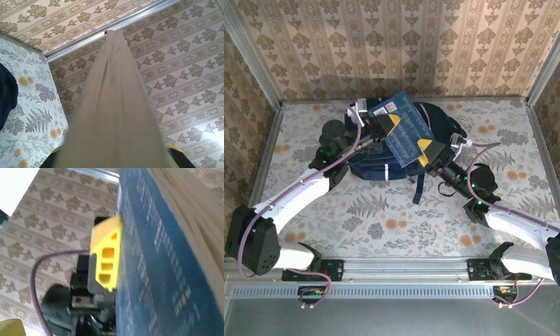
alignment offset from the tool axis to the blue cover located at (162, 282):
right: 1.8cm, up: 2.8cm
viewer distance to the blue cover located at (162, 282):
7.8cm
